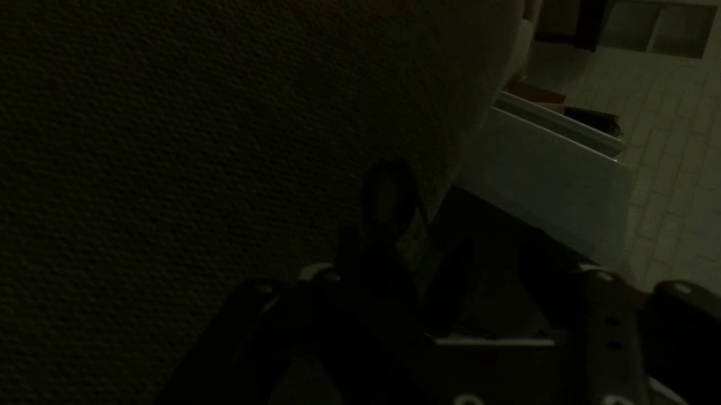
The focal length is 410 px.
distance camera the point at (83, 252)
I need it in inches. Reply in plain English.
The z-distance from the camera to the point at (83, 252) is 5.4 in.
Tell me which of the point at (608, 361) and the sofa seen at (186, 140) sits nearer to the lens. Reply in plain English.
Between the point at (608, 361) and the sofa seen at (186, 140), the one that comes first in depth is the point at (608, 361).
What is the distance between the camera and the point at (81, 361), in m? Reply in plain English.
Looking through the camera, the point at (81, 361) is about 0.134 m away.
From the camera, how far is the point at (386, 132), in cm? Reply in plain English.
The camera is separated from the point at (386, 132) by 20.9 cm.
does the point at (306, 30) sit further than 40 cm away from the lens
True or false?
False
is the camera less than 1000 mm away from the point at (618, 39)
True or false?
False
